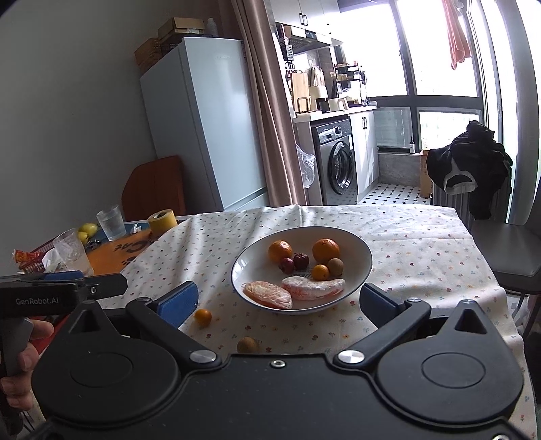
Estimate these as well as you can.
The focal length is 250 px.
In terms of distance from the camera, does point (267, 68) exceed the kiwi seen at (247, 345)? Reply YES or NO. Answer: YES
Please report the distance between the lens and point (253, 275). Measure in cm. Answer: 39.6cm
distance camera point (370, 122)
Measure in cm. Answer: 246.8cm
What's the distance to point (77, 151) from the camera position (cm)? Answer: 101.5cm
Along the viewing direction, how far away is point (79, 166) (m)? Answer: 1.044m
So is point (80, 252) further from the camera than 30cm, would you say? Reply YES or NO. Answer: YES
